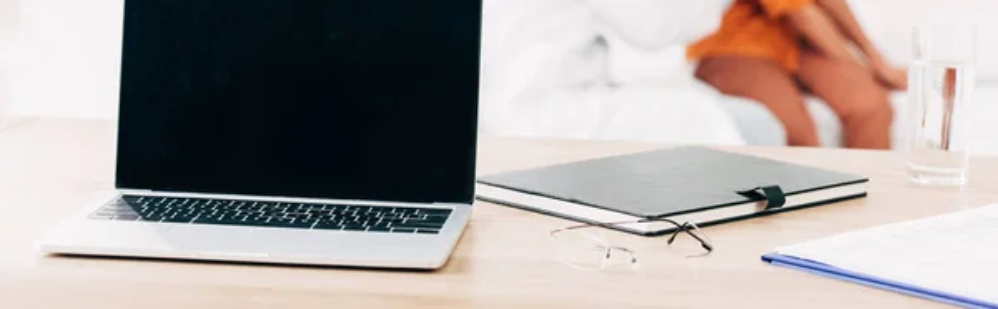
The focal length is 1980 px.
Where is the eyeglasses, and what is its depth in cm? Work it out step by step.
Location: (607, 253)
Opposite edges: (558, 248), (709, 238)
Size in pixels = √((709 − 558)² + (248 − 238)²) = 151 px
Actual size ≈ 11.4 cm
Depth = focal length × actual size / size in pixels = 1980 × 11.4 / 151 = 149.5 cm
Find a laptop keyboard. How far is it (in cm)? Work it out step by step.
Location: (273, 213)
Opposite edges: (93, 213), (446, 220)
Size in pixels = √((446 − 93)² + (220 − 213)²) = 353 px
Actual size ≈ 27.4 cm
Depth = focal length × actual size / size in pixels = 1980 × 27.4 / 353 = 153.7 cm
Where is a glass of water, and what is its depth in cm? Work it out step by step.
Location: (940, 103)
Opposite edges: (937, 183), (945, 25)
Size in pixels = √((945 − 937)² + (183 − 25)²) = 158 px
Actual size ≈ 14.2 cm
Depth = focal length × actual size / size in pixels = 1980 × 14.2 / 158 = 177.9 cm
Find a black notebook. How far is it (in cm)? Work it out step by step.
Location: (669, 186)
Opposite edges: (476, 190), (865, 186)
Size in pixels = √((865 − 476)² + (190 − 186)²) = 389 px
Actual size ≈ 32.7 cm
Depth = focal length × actual size / size in pixels = 1980 × 32.7 / 389 = 166.4 cm
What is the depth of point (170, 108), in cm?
162.4
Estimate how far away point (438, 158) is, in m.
1.594
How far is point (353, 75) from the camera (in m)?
1.608
